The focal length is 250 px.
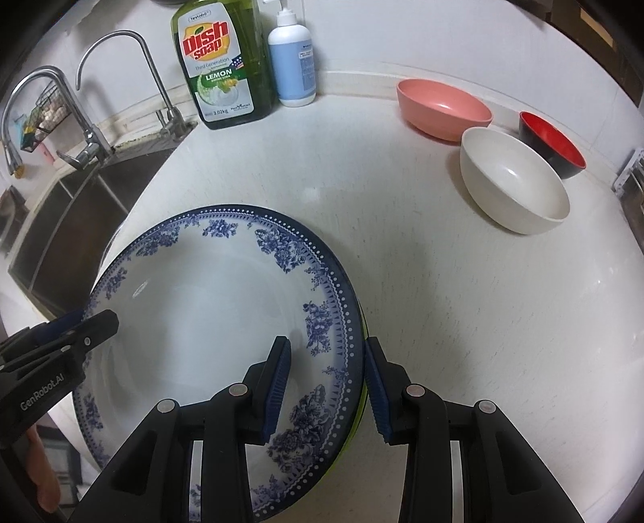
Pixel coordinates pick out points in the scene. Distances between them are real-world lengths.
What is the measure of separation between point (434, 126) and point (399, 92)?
0.06 metres

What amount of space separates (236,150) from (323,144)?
0.10 metres

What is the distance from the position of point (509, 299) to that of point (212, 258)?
230 mm

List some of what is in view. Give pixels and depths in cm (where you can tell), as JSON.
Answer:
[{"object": "green dish soap bottle", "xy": [221, 64]}, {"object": "blue pump bottle", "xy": [292, 60]}, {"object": "cream bowl", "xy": [512, 178], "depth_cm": 19.9}, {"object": "red-and-black bowl", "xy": [554, 142]}, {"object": "pink bowl", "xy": [442, 106], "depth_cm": 25.9}]

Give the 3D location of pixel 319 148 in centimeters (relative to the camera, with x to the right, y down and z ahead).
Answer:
(-0.6, -13.8, 24.4)

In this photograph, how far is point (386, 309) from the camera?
0.16 meters

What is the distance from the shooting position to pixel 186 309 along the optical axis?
0.15 metres

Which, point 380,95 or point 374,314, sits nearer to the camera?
point 374,314

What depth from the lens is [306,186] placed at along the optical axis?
21.6 cm

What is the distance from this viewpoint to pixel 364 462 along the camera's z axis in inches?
4.57

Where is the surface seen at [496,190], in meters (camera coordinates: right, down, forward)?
(0.130, -0.064, 0.146)

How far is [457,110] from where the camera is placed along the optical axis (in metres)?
0.25

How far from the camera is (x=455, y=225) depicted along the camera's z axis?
19.0 cm

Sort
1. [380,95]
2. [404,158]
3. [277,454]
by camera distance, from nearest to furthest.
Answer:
1. [277,454]
2. [404,158]
3. [380,95]

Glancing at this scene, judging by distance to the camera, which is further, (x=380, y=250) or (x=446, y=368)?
(x=380, y=250)

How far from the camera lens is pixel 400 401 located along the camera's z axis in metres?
0.07

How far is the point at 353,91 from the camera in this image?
30.5 cm

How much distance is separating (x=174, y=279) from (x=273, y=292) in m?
0.08
